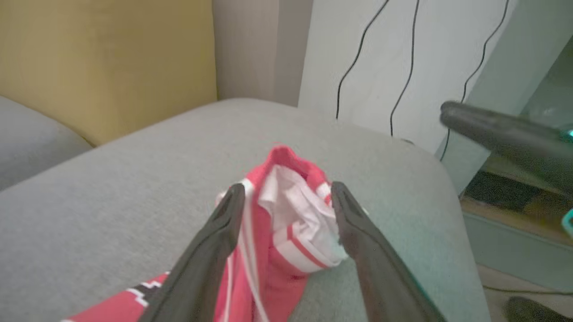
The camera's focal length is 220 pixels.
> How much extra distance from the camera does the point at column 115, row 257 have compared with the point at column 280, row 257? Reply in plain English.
I'd say 0.8 inches.
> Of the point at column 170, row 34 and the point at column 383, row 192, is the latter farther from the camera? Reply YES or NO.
NO
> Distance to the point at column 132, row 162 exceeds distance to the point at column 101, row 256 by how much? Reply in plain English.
3.9 inches farther.
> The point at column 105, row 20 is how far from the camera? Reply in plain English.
13.0 inches from the camera.
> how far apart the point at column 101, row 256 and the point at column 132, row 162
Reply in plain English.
Looks like 5.1 inches.
